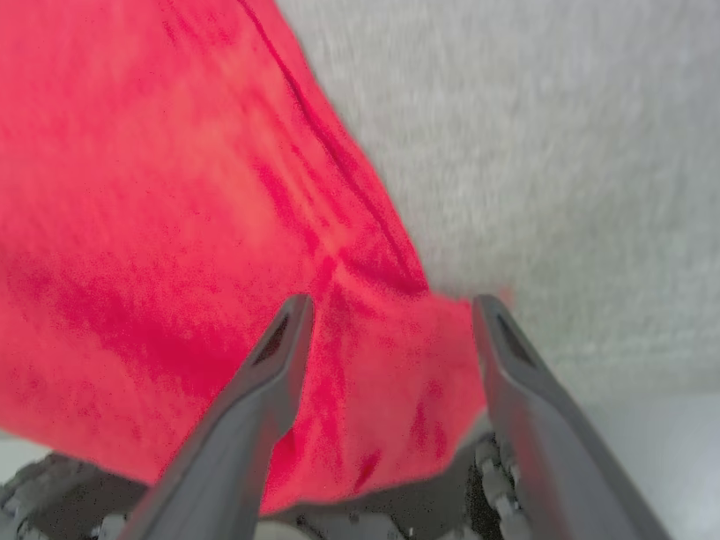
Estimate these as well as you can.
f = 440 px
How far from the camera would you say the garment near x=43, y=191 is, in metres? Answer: 0.148 m
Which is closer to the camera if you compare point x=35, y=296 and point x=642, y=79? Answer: point x=642, y=79
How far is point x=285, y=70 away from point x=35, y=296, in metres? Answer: 0.115 m
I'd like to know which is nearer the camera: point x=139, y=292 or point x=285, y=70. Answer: point x=285, y=70
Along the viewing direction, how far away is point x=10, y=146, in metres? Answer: 0.150 m
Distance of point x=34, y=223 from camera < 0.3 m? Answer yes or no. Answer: yes
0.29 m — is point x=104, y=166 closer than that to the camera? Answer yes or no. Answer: yes
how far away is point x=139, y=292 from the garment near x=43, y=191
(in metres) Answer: 0.047 m
